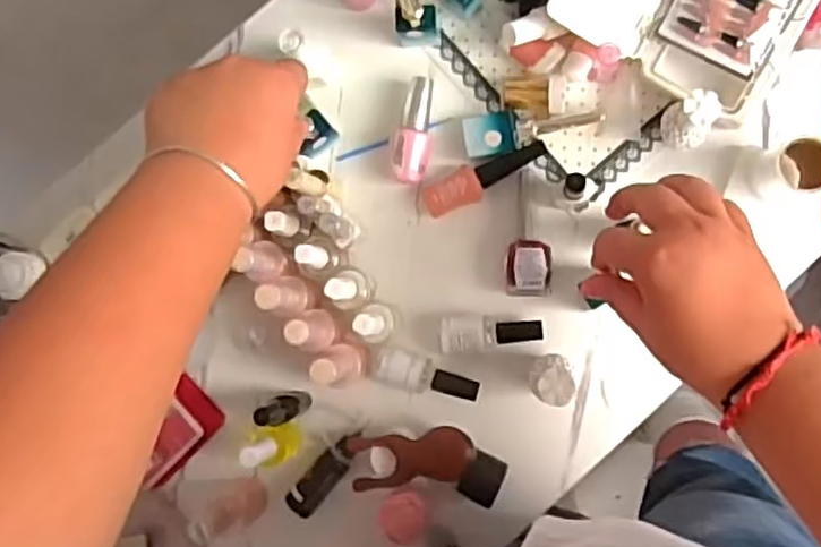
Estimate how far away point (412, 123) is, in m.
0.61
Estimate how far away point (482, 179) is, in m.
0.60
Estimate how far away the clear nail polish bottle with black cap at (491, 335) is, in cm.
59.0
